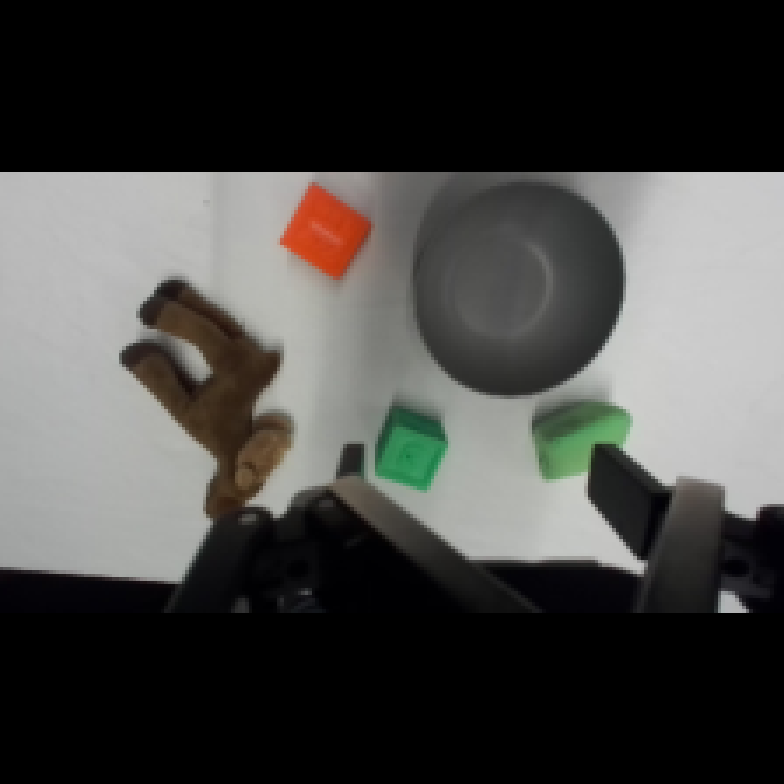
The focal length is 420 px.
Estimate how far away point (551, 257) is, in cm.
39.5
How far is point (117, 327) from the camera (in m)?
0.41
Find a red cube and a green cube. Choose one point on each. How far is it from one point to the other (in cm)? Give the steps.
Red cube: at (327, 229), depth ~ 34.4 cm
Green cube: at (411, 446), depth ~ 40.5 cm
Gap in the image plane ~ 19.7 cm
Depth gap = 40.5 - 34.4 = 6.1 cm
Straight-line distance = sqrt(gap in the image plane**2 + depth gap**2) = sqrt(19.7**2 + 6.1**2) = 20.6 cm
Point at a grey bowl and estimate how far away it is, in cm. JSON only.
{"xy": [519, 281], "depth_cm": 40.4}
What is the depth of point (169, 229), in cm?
38.7
